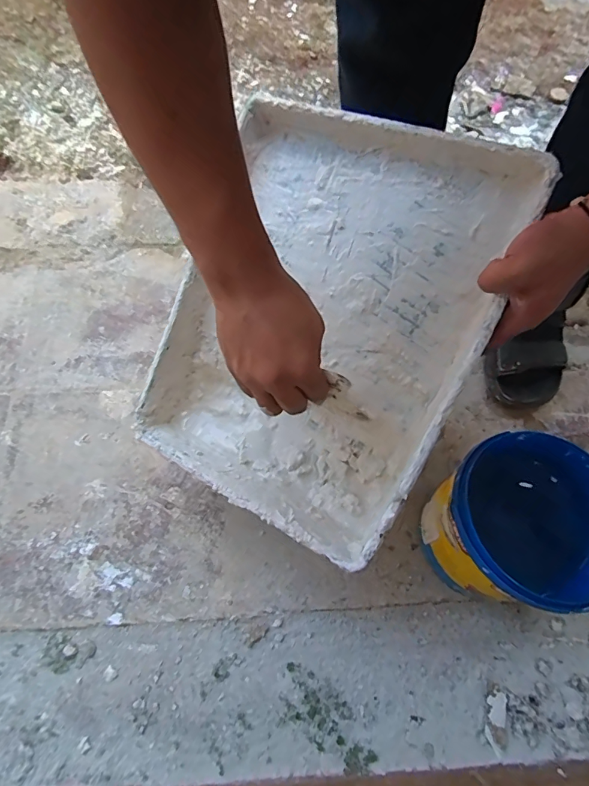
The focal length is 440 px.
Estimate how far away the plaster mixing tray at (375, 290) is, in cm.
40.5
